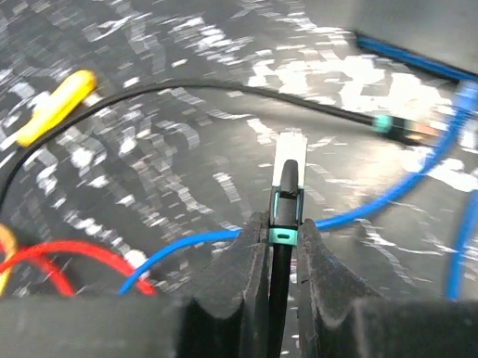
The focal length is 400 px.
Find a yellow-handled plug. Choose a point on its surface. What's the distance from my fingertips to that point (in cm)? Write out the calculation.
Where the fingertips would meet: pixel (283, 224), depth ≈ 14.9 cm
Yellow-handled plug: pixel (49, 112), depth ≈ 35.2 cm
Forward = object depth - fingertip depth = 35.2 - 14.9 = 20.3 cm
Right of the fingertips ≈ -21.0 cm
Down from the fingertips ≈ -7.4 cm
Total distance = √(forward² + right² + down²) = √(20.3² + (-21.0)² + (-7.4)²) = 30.1 cm
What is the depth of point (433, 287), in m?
0.26
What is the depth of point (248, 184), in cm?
30.7
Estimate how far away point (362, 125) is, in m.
0.29
